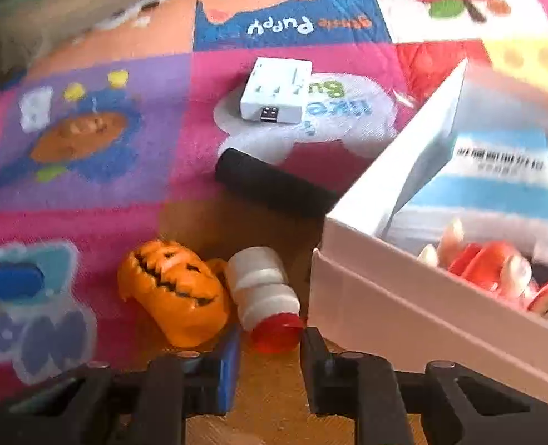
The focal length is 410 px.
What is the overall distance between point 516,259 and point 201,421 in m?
0.139

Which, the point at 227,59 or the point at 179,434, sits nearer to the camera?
the point at 179,434

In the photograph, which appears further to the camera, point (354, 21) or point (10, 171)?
point (354, 21)

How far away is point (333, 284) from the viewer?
0.147 meters

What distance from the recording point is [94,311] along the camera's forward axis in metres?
0.189

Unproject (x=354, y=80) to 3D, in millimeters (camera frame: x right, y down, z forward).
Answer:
(71, -125, 347)

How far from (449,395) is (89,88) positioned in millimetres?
380

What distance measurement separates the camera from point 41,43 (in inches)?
36.33

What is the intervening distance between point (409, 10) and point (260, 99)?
21.3cm

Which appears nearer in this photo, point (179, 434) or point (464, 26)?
point (179, 434)

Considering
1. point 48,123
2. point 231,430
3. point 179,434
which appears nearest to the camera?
point 179,434

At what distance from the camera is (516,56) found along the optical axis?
0.338 m

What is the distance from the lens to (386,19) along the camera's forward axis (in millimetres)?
375

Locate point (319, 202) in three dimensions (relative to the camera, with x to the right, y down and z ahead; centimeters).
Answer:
(2.4, -1.1, 22.2)

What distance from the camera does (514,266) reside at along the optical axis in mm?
139

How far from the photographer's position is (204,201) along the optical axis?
24.4cm

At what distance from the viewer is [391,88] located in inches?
13.42

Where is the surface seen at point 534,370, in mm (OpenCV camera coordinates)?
(83, 46, 107)

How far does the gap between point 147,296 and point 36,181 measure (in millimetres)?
163

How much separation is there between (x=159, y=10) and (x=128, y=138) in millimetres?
189

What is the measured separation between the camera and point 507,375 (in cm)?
11.5

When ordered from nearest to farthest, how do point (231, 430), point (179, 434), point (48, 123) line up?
point (179, 434)
point (231, 430)
point (48, 123)

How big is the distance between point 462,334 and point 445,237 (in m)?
0.060
